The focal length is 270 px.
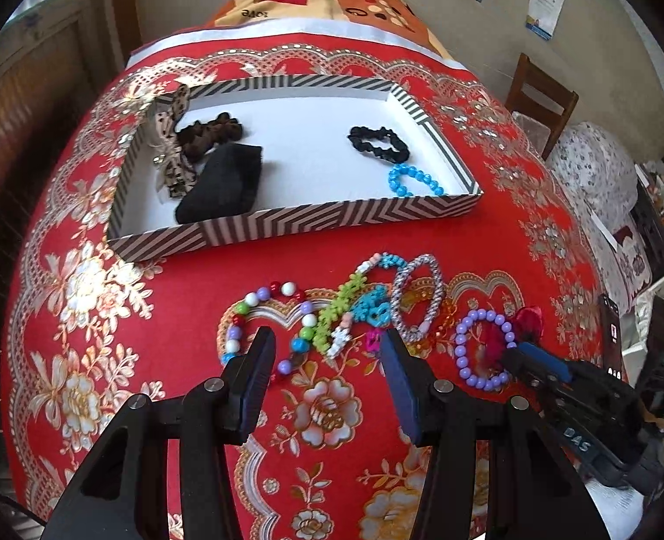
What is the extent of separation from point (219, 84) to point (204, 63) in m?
0.129

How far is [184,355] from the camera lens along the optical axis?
0.160m

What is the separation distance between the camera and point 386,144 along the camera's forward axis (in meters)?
0.284

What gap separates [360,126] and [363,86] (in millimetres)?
84

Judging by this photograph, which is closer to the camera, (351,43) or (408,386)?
(408,386)

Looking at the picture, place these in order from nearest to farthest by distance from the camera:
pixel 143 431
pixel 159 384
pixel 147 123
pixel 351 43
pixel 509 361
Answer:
pixel 143 431, pixel 159 384, pixel 509 361, pixel 147 123, pixel 351 43

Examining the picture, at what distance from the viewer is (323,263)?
8.15 inches

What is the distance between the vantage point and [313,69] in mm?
340

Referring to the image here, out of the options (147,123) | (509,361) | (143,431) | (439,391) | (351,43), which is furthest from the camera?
(351,43)

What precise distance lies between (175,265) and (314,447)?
0.553 ft

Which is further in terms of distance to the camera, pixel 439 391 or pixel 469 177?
pixel 469 177

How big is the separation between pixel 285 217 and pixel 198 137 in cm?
15.3

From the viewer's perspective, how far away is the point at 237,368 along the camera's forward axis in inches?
3.42

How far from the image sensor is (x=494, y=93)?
2.529 feet

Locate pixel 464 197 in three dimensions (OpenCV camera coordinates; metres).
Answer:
(0.121, -0.066, 0.218)

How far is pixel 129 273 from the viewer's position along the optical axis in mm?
175

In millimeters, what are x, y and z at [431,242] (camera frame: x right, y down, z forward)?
(91, -26, 235)

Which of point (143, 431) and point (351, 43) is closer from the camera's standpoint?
point (143, 431)

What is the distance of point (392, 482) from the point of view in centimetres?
14.2

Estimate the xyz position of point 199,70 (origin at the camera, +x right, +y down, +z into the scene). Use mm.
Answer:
(-206, -315, 297)

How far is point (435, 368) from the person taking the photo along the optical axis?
184 millimetres

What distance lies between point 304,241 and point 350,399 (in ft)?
0.408

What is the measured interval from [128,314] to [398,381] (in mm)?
194
